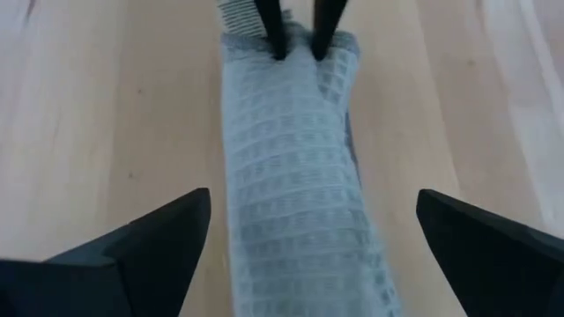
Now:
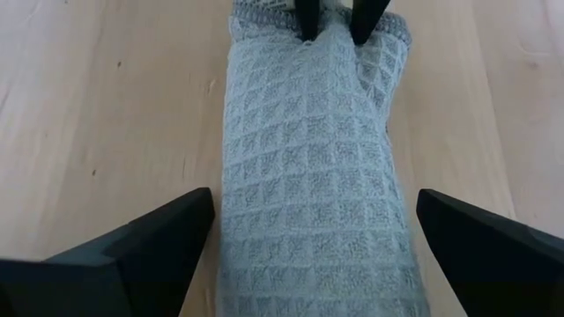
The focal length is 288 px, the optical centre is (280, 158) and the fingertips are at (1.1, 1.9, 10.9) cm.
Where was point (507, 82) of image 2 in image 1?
[451, 79]
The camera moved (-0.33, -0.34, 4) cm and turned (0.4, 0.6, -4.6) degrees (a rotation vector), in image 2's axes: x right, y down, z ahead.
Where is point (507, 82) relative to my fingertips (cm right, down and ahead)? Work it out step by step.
Match in image 1: (451, 79)
Lens distortion: small
Corrected for the turn = (451, 79) rotated by (-0.4, -0.6, 4.6) degrees = (452, 95)
Shift in x = 452 − 507 = -55 px
Pixels from centre = 452 − 280 = 172 px
Depth = (focal length × move right − pixels from centre × move ahead) ÷ shift = (288 × (-0.33) − 172 × 4) ÷ (-55) = (-95.04 − 688) ÷ (-55) = -783.04 ÷ (-55) = 14.2 cm
Right of the camera ≈ 11.4 cm
Down from the camera ≈ -3.8 cm
Offset = (right, down, depth) − fingertips = (11.4, -3.8, 14.2) − (1.1, 1.9, 10.9) = (10.3, -5.7, 3.3) cm
Would closing now pinch that exact spot? no
